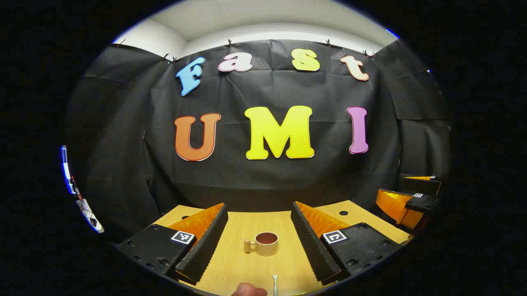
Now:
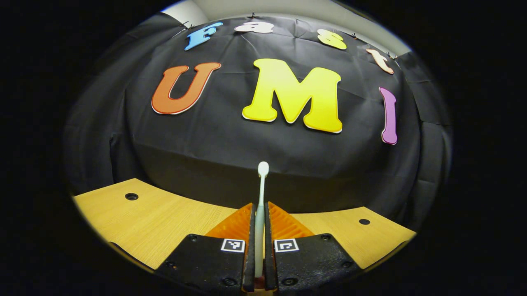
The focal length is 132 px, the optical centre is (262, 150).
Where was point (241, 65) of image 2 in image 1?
[235, 114]
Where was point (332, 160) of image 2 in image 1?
[309, 176]
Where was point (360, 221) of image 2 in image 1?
[340, 213]
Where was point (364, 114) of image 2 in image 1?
[333, 137]
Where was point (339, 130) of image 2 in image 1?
[312, 155]
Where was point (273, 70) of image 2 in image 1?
[260, 119]
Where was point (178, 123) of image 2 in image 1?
[204, 166]
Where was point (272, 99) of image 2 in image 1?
[263, 143]
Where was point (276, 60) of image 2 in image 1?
[260, 107]
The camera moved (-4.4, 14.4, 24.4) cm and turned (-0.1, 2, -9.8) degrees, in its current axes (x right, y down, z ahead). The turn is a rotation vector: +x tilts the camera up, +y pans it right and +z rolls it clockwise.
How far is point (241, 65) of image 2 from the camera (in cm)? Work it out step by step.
Match in image 1: (235, 114)
Lens distortion: too large to triangulate
Depth by eye ≈ 40.1 cm
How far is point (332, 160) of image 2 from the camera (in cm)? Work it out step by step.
Match in image 1: (309, 176)
Lens distortion: too large to triangulate
Depth by eye ≈ 38.8 cm
